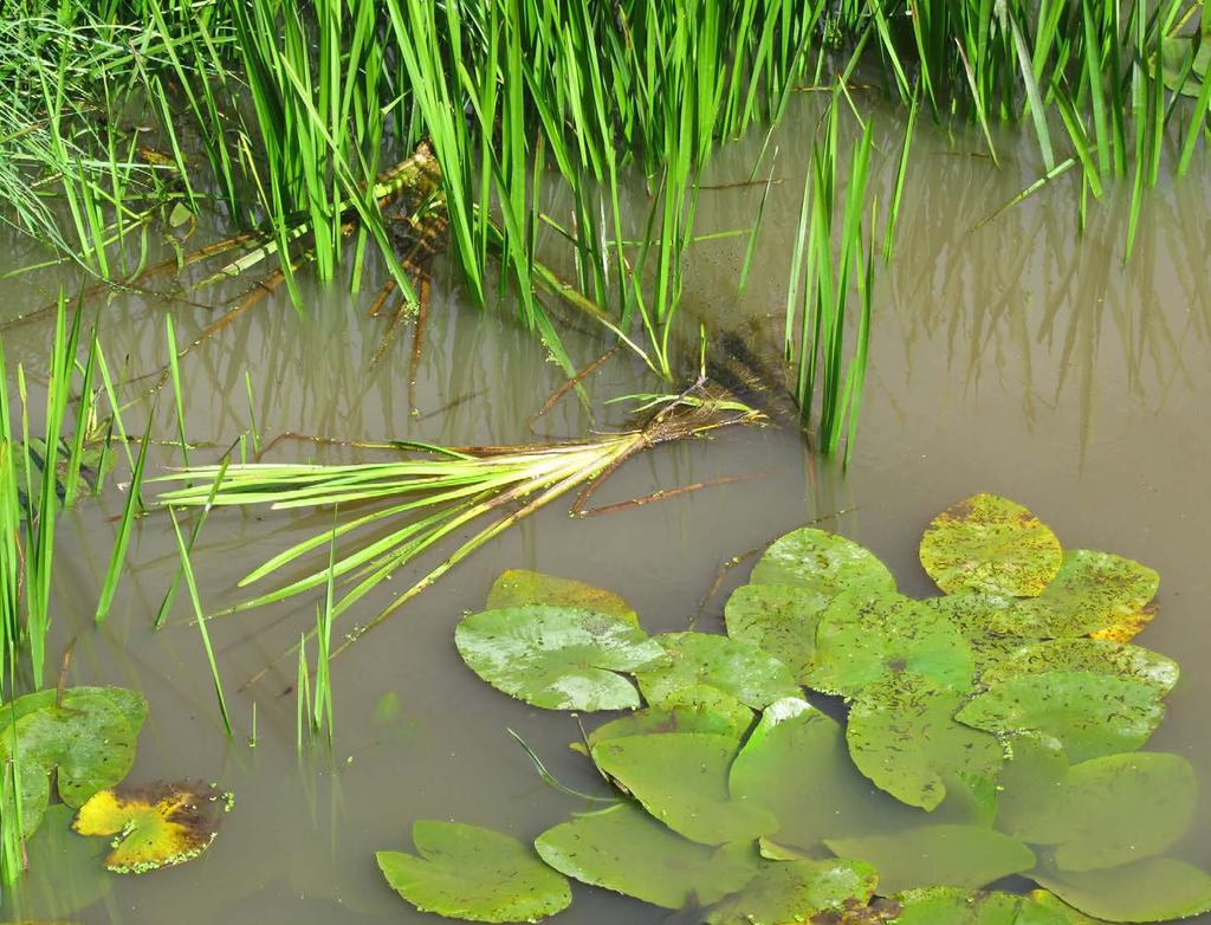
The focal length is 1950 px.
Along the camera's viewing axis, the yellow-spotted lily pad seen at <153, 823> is 7 feet out.
